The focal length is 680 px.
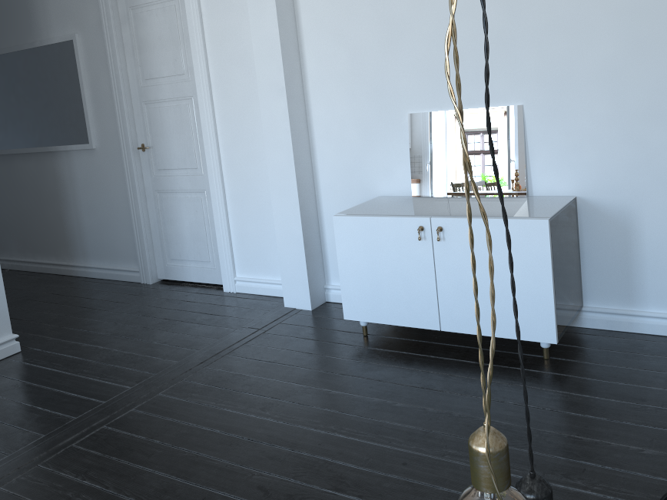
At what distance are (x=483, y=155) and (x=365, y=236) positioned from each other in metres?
0.82

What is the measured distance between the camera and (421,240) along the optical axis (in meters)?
3.56

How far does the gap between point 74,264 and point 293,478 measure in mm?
4150

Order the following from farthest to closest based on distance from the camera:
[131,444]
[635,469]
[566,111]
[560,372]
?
[566,111], [560,372], [131,444], [635,469]

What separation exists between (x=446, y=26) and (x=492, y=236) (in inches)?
50.1

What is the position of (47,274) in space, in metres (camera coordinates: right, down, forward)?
(-2.68, 0.22, 6.36)

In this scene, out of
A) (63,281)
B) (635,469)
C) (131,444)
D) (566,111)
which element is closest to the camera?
(635,469)

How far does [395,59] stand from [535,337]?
178 cm

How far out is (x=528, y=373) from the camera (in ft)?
10.9

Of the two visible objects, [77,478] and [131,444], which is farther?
[131,444]

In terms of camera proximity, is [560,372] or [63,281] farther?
[63,281]

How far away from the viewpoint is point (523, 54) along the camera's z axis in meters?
3.56

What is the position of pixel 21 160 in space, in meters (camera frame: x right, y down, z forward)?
(-2.91, -0.83, 6.23)

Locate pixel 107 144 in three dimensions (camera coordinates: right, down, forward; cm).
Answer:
(-187, -87, 553)

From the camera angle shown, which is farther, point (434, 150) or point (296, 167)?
point (296, 167)

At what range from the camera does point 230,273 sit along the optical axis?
5111 mm

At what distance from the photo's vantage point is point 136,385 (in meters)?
3.69

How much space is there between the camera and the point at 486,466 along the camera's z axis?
620mm

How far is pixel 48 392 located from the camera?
147 inches

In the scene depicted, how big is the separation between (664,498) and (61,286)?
4.97m

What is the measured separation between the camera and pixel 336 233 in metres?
3.84

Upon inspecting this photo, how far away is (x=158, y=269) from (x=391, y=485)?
11.7ft

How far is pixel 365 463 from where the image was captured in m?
2.74
